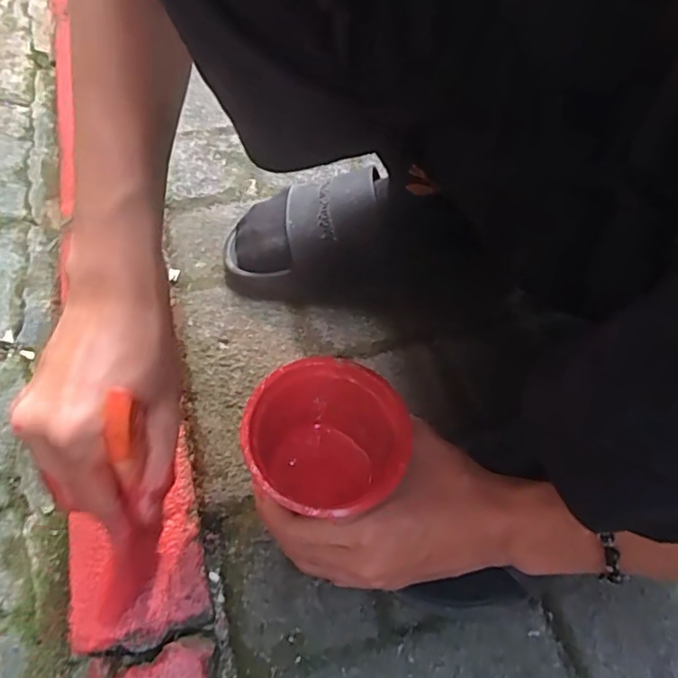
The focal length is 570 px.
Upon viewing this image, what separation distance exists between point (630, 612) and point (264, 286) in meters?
0.37

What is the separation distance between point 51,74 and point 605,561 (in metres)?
0.79

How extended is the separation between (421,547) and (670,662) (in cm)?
19.8

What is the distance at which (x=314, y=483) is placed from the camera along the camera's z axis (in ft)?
1.19

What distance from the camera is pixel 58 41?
0.74 metres

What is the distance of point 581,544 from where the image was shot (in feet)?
0.93

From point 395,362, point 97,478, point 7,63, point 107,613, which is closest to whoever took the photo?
point 97,478

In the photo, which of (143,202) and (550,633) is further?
(550,633)

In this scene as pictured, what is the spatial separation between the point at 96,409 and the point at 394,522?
0.16 m

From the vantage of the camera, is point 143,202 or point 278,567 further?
point 278,567

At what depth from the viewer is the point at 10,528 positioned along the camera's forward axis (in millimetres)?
404

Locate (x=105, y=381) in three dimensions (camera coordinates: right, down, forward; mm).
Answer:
(-113, 20, 272)

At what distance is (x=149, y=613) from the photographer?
0.35 metres

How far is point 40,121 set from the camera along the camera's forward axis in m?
0.66

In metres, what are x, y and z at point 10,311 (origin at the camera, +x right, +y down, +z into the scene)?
(-0.293, -0.024, 0.502)

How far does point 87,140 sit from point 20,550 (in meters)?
0.29

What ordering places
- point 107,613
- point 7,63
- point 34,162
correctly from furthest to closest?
1. point 7,63
2. point 34,162
3. point 107,613

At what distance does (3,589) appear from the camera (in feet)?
1.25

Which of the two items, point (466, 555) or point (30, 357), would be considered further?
point (30, 357)

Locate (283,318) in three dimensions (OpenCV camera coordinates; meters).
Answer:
(-0.049, -0.018, 0.497)

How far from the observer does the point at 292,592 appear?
1.235 feet

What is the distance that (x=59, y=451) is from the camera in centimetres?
25.6

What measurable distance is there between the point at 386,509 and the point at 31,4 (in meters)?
0.87
